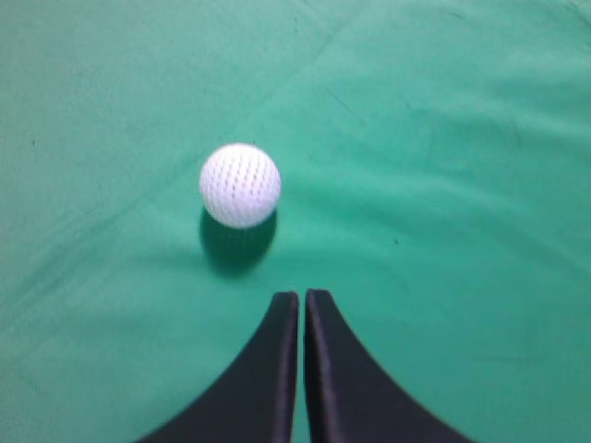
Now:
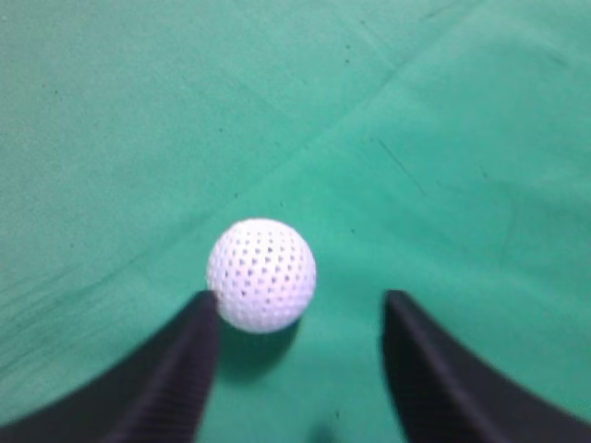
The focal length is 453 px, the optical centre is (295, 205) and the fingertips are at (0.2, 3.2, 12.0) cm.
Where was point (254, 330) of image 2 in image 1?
[235, 225]
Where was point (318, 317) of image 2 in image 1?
[289, 224]
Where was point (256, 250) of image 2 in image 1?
[230, 165]
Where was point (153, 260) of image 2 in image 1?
[162, 192]
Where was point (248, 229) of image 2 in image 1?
[225, 152]
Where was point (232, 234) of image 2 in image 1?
[215, 157]
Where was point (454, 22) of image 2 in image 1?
out of view
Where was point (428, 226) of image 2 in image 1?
[367, 148]
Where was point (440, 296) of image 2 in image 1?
[381, 200]
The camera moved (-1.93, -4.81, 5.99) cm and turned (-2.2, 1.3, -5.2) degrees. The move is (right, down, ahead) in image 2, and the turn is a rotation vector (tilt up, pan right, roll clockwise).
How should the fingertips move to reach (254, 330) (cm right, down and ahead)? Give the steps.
Match in image 1: (235, 225)
Lens distortion: small
Without the rotation = (235, 225) rotated by (2.2, -1.3, 5.2) degrees = (224, 202)
Disparity in y = 202 - 330 = -128 px
Pixels from centre = 202 - 205 = -3 px
Depth = (focal length * move down - pixels from centre * move ahead) / disparity = (453 * (-4.81) - (-3) * 5.99) / (-128) = (-2178.93 - (-17.97)) / (-128) = -2160.96 / (-128) = 16.9 cm
Right of the camera = (x - centre x) * depth / focal length = (254 - 295) * 16.9 / 453 = -1.5 cm
Down from the camera = (y - centre y) * depth / focal length = (330 - 205) * 16.9 / 453 = 4.7 cm
From the fingertips = (right, down, depth) - fingertips = (-1.5, 4.7, 16.9) - (0.2, 3.2, 12.0) = (-1.7, 1.5, 4.9) cm
Between the fingers? no
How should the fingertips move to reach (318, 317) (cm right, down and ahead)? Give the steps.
Match in image 1: (289, 224)
Lens distortion: small
Without the rotation = (289, 224) rotated by (2.2, -1.3, 5.2) degrees = (278, 206)
Disparity in y = 206 - 317 = -111 px
Pixels from centre = 206 - 205 = 1 px
Depth = (focal length * move down - pixels from centre * move ahead) / disparity = (453 * (-4.81) - 1 * 5.99) / (-111) = (-2178.93 - 5.99) / (-111) = -2184.92 / (-111) = 19.7 cm
Right of the camera = (x - centre x) * depth / focal length = (318 - 295) * 19.7 / 453 = 1.0 cm
Down from the camera = (y - centre y) * depth / focal length = (317 - 205) * 19.7 / 453 = 4.9 cm
From the fingertips = (right, down, depth) - fingertips = (1.0, 4.9, 19.7) - (0.2, 3.2, 12.0) = (0.8, 1.7, 7.7) cm
Between the fingers? no
